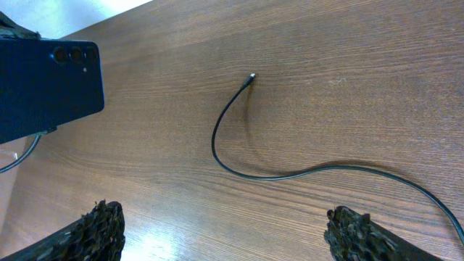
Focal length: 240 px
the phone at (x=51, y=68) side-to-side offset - Left by 0.138 m.
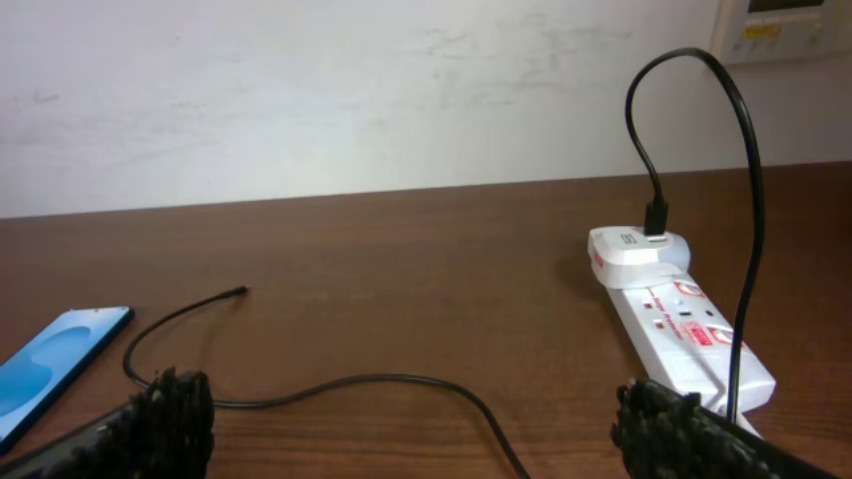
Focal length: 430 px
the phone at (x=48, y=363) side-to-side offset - Left by 0.315 m.
